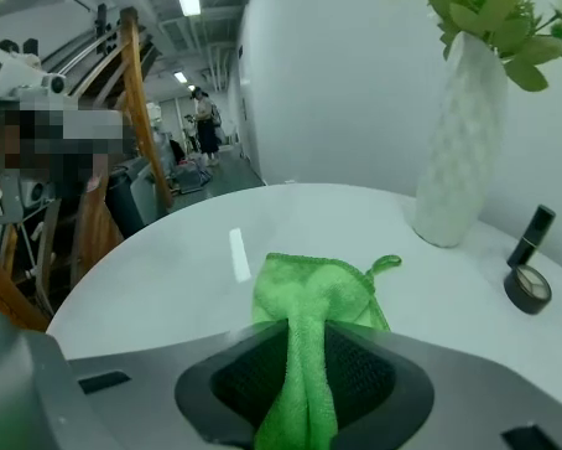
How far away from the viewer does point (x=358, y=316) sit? 4.2 inches.
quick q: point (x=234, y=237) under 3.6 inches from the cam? No.
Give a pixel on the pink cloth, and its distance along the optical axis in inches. I don't see the pink cloth anywhere in the frame.
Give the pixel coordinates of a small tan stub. There isn't a small tan stub in this view.
